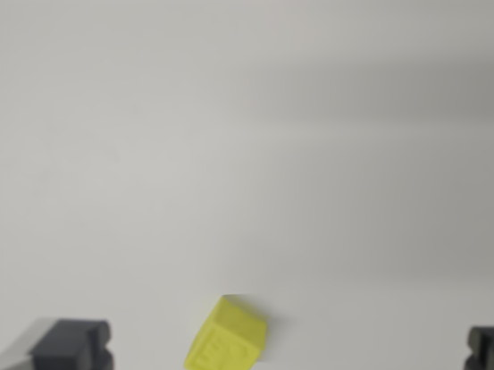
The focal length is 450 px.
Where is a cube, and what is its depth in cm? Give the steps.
Location: (227, 348)
Opposite edges: (200, 330), (255, 361)
Apparent size = √((255 - 200)² + (361 - 330)²) = 63 px
Physical size ≈ 5.8 cm
Depth = focal length × physical size / apparent size = 450 × 5.8 / 63 = 41.4 cm
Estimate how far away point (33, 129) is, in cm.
41.8
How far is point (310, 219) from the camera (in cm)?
43.5
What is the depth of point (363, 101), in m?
0.410
